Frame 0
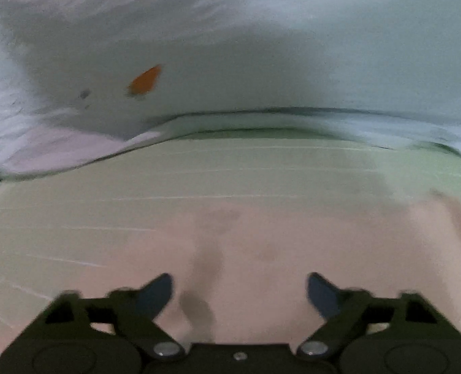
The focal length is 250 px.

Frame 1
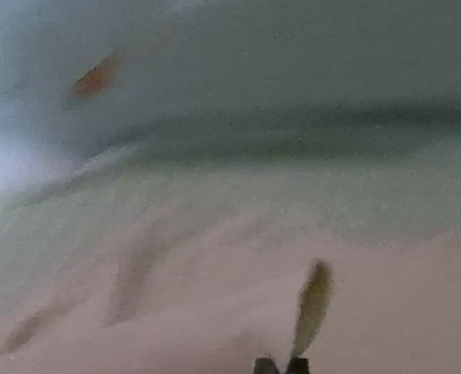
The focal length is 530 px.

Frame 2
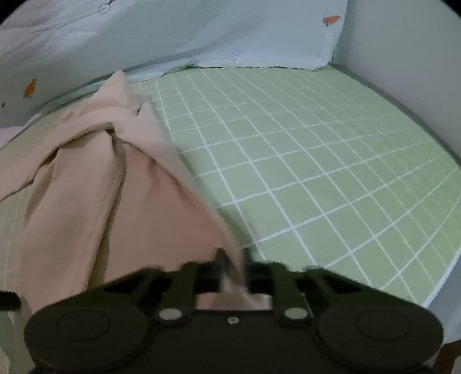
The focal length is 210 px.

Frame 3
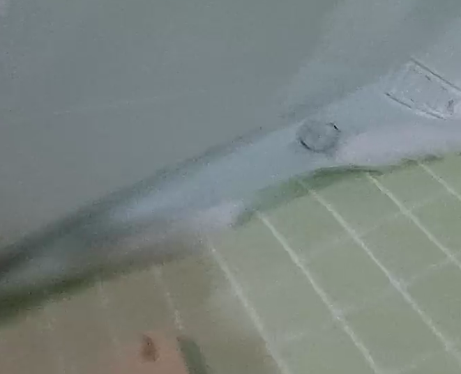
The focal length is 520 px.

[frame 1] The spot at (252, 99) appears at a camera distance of 43.1 cm.
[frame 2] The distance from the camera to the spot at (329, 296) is 6.1 cm.
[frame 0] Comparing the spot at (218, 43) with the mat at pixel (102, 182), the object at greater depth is the mat at pixel (102, 182).
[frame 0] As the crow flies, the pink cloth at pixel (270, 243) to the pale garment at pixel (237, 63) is 19.9 cm.
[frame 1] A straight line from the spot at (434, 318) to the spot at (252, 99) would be 24.1 cm long.
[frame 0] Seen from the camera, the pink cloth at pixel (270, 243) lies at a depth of 19.8 cm.
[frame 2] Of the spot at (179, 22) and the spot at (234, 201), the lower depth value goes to the spot at (234, 201).
